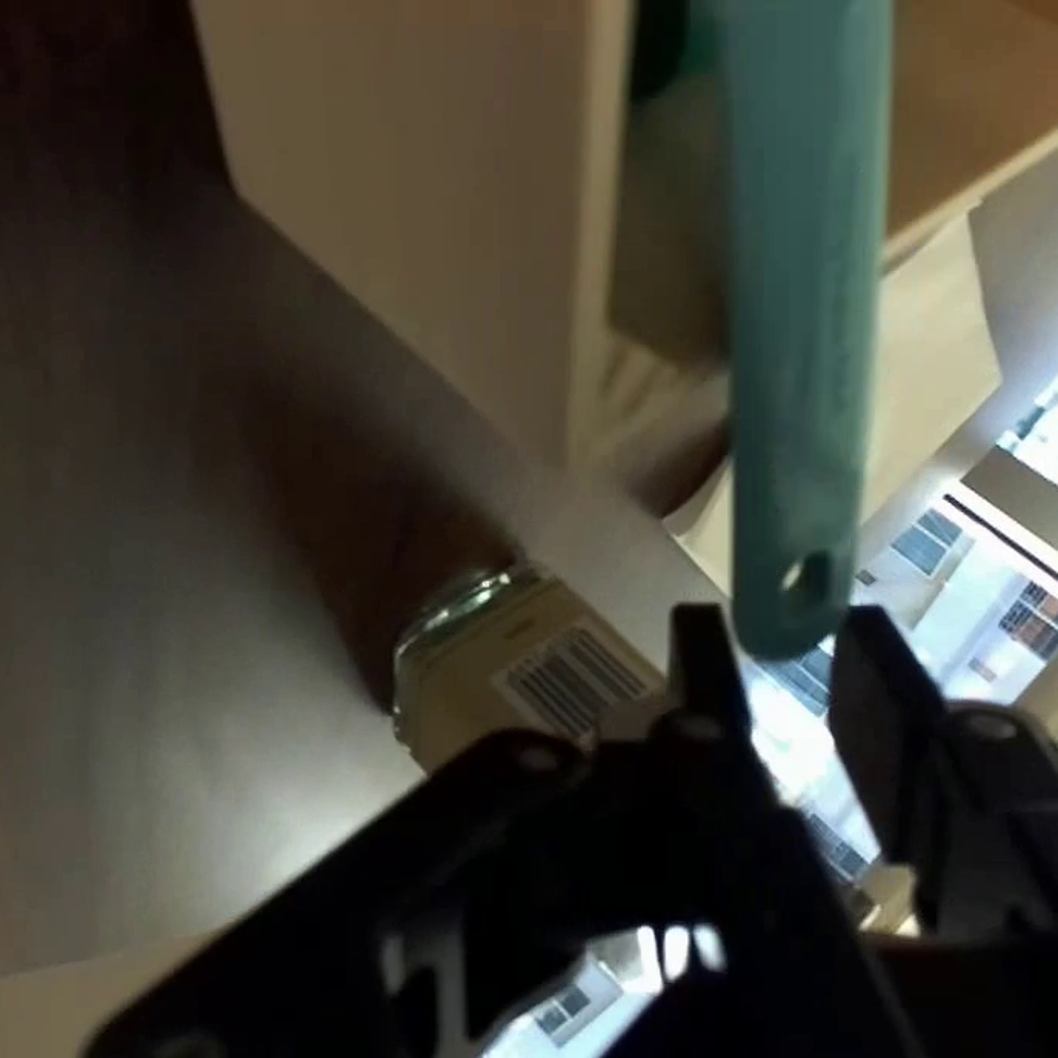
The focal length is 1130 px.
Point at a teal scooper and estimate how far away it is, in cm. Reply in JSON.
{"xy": [837, 186], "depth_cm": 9.9}
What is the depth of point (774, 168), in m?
0.10
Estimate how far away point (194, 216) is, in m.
0.14
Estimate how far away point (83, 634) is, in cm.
17.5
